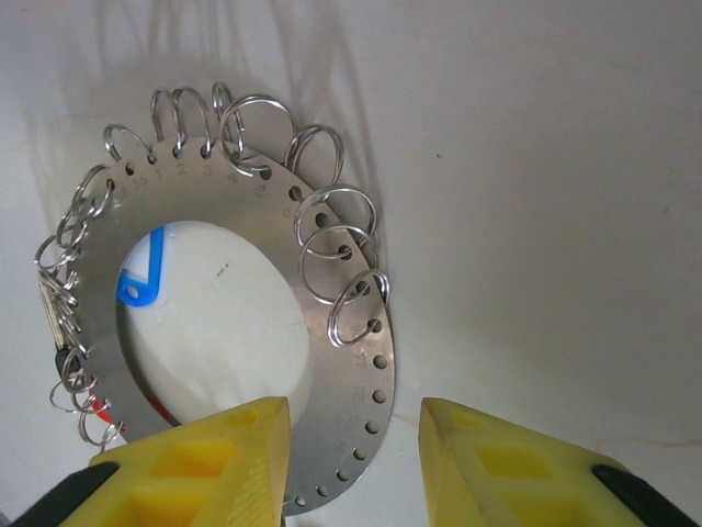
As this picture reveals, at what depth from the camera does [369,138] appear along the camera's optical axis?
11.8cm

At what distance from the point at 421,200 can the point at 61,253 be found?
0.162m

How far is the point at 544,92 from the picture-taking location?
98 millimetres

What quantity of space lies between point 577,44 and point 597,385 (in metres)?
0.079

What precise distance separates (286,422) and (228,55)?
109mm

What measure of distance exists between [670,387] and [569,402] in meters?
0.022

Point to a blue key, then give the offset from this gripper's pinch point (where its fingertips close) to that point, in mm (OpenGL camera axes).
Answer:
[157,256], offset (-72, 36, -65)

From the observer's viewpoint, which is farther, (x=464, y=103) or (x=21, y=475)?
(x=21, y=475)

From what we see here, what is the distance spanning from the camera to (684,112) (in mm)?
88

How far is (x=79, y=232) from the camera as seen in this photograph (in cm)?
16.5

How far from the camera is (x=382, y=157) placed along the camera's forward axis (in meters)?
0.117

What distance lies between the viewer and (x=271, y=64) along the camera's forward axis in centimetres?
12.7

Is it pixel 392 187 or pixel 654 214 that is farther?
pixel 392 187

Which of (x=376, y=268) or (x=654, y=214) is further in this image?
(x=376, y=268)

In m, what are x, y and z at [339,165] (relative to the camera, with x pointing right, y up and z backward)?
(-0.003, 0.028, -0.122)

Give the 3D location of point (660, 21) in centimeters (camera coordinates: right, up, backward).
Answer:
(6.3, 4.9, -8.7)

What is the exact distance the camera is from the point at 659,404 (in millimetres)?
99

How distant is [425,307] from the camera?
0.393 ft
